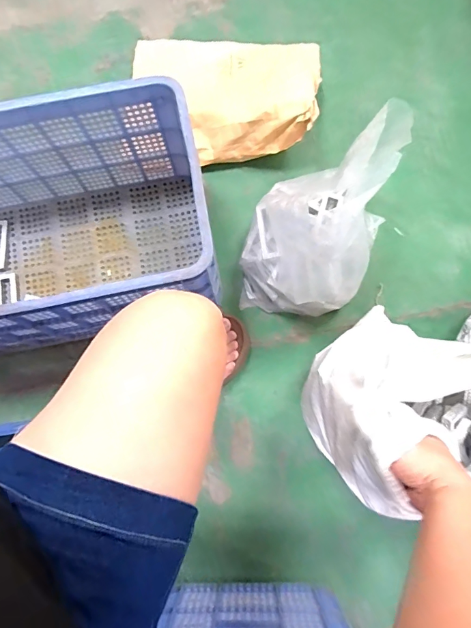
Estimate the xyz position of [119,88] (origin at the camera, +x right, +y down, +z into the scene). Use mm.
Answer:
(-190, -369, 658)

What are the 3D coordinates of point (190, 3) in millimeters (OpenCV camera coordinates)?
(-118, -807, 1045)

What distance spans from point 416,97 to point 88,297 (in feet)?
2.915

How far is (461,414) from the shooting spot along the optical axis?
0.535 metres

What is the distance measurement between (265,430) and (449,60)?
97.7 cm

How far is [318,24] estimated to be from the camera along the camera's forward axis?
3.318ft

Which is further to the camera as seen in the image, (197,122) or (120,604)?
(197,122)

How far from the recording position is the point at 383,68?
3.217 feet

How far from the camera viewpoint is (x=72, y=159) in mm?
804

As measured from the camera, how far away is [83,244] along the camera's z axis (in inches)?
35.45

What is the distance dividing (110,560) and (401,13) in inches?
50.66

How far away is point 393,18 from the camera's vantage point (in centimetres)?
100.7

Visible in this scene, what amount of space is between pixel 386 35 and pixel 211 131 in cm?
52.2

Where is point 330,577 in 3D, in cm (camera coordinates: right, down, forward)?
(18.1, 50.1, 76.7)

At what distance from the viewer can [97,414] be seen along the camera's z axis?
335mm

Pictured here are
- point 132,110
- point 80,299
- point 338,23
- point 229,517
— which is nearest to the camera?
point 80,299

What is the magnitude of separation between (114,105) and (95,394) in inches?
21.72

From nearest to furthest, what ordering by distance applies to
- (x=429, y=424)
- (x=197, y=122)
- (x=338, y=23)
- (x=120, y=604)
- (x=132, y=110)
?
1. (x=120, y=604)
2. (x=429, y=424)
3. (x=132, y=110)
4. (x=197, y=122)
5. (x=338, y=23)

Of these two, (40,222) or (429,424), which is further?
(40,222)

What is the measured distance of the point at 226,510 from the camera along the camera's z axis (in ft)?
2.608

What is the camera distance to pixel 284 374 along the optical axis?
83.3cm

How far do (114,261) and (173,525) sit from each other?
666mm

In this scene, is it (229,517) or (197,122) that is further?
(197,122)
